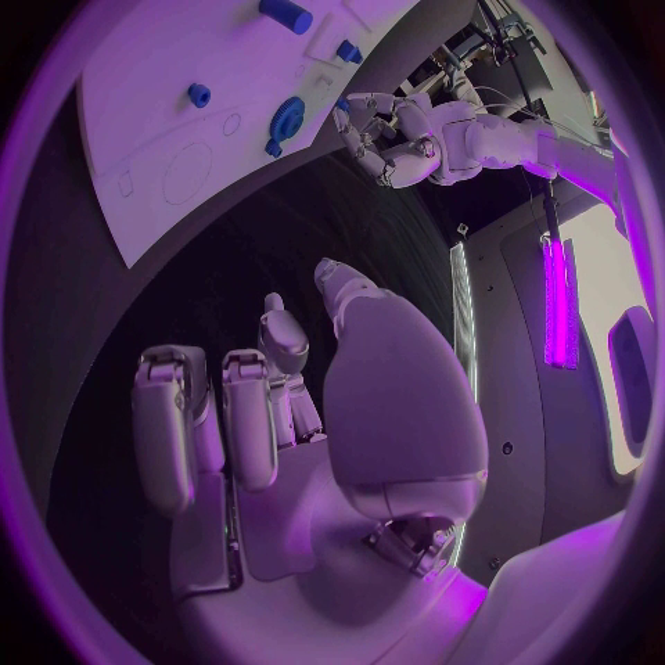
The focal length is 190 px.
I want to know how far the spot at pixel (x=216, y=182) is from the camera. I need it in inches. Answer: 7.3
